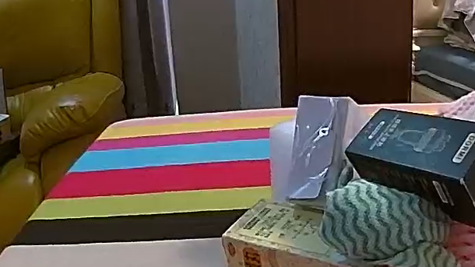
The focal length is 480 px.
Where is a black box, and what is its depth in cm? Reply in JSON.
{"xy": [458, 163], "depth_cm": 22.6}
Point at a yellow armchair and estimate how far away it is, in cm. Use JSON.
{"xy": [47, 26], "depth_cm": 140.3}
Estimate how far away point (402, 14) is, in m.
0.90
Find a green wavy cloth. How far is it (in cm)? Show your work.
Location: (376, 223)
Edge pixels: (325, 208), (446, 246)
Apparent span = sqrt((446 - 325)^2 + (246 - 208)^2) = 127 px
True span: about 6.7 cm
Depth = focal length * true span / apparent span = 480 * 6.7 / 127 = 25.3 cm
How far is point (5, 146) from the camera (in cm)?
117.2
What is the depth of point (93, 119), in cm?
106.5
